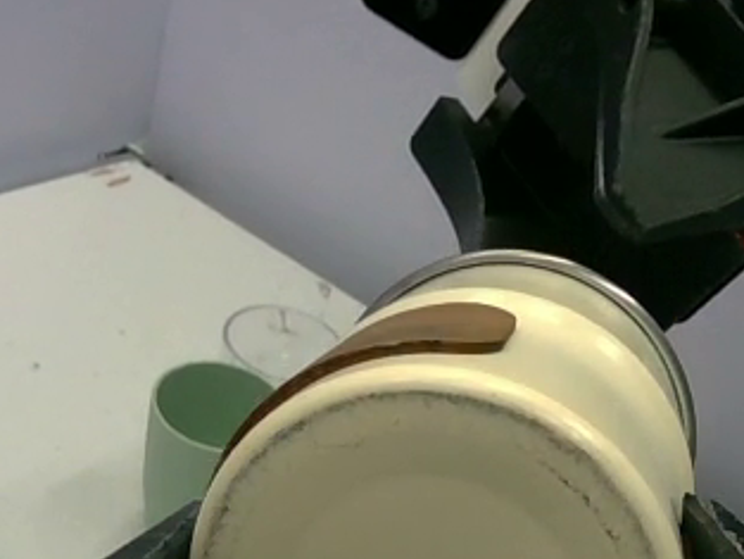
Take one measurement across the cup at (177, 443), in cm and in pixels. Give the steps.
Physical size ~ 9.4 cm
Edges: (142, 498), (228, 364)
Apparent size = sqrt((228 - 142)**2 + (498 - 364)**2) = 159 px
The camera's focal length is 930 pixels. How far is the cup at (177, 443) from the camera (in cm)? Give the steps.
Distance from the camera = focal length * physical size / apparent size = 930 * 9.4 / 159 = 55.0 cm
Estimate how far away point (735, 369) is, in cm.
79.2
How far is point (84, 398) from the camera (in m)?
0.639
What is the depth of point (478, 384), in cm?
10.8
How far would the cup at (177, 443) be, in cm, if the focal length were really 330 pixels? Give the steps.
Distance from the camera = focal length * physical size / apparent size = 330 * 9.4 / 159 = 19.5 cm
